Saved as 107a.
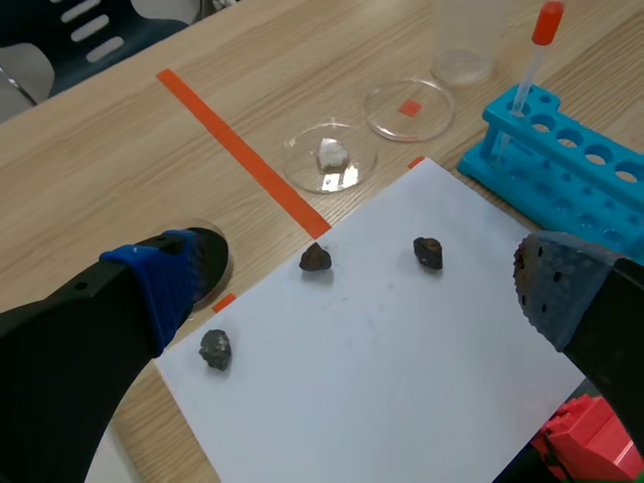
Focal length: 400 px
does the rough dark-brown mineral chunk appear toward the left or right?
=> right
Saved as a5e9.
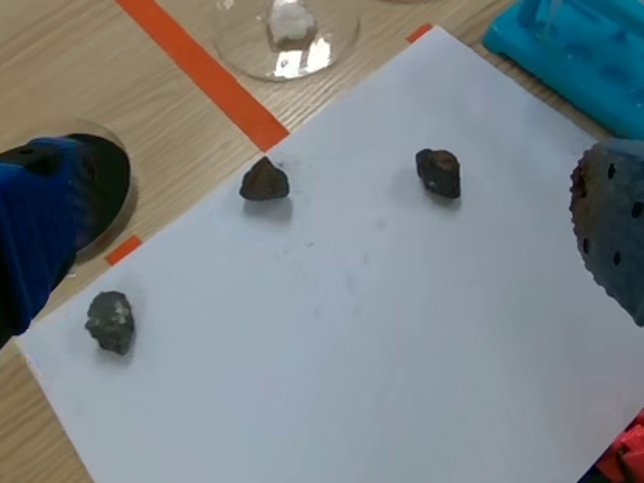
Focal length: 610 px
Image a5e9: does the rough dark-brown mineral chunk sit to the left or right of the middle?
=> right
